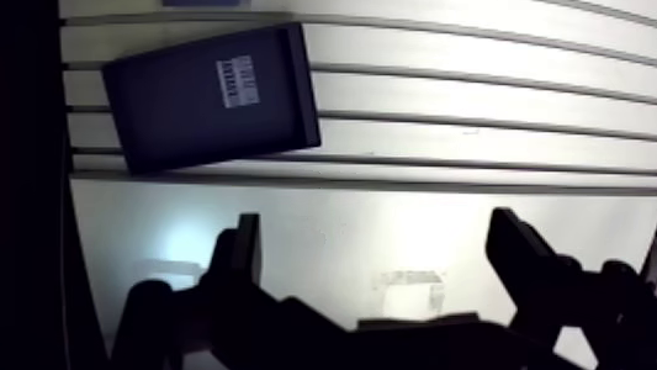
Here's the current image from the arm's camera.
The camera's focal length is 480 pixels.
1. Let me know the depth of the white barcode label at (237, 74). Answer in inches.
About 18.7 in
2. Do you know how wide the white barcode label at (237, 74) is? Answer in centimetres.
About 3.4 cm
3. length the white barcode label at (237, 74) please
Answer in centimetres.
About 4.9 cm
